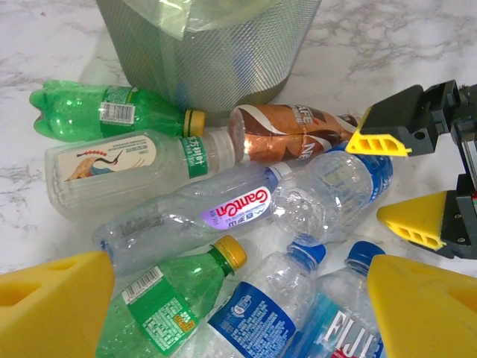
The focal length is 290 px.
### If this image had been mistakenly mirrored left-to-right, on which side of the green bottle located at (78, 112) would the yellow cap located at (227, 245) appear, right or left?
left

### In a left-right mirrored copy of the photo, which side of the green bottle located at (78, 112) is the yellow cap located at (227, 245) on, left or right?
left

